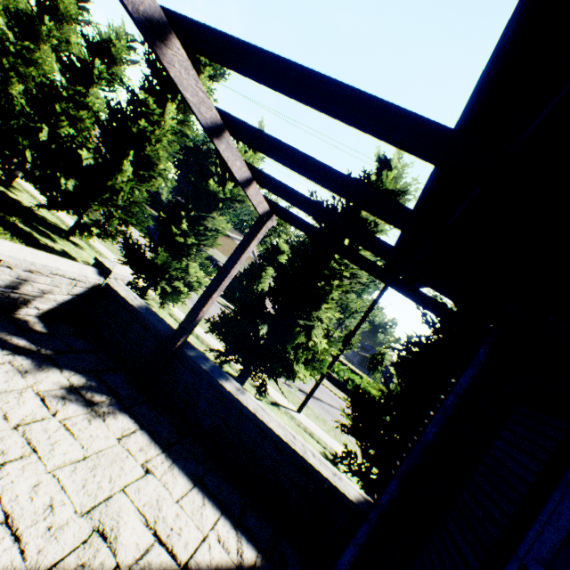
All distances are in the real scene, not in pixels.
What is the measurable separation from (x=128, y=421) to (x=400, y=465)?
3.14 m

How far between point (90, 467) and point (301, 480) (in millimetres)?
2204

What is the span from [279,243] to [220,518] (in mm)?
30897

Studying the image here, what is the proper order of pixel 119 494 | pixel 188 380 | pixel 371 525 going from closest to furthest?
pixel 119 494
pixel 371 525
pixel 188 380

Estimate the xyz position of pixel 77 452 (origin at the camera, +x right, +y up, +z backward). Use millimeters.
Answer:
(-1808, -1466, -2488)

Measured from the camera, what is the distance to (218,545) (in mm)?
2564

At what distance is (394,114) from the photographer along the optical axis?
1.35 meters

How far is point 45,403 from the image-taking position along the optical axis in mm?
2725

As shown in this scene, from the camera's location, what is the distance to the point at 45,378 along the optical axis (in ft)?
9.87

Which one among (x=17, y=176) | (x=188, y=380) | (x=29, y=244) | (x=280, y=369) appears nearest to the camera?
(x=188, y=380)

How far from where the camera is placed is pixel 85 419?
2.85 m

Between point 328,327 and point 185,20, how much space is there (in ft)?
30.6

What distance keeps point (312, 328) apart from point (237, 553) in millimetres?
7591

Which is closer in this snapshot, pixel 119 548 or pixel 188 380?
pixel 119 548

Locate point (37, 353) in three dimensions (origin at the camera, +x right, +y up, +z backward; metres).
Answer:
(-2.83, -0.78, -3.26)

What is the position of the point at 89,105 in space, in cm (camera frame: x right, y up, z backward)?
(-1024, 940, -1492)

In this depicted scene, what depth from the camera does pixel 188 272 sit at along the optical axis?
471 inches

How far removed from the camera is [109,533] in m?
2.09

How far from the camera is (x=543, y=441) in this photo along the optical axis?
5.54 feet

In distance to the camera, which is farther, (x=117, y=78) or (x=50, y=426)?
(x=117, y=78)

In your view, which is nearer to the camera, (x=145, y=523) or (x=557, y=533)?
(x=557, y=533)

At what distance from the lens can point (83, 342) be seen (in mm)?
4020

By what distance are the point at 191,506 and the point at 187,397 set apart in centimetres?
131
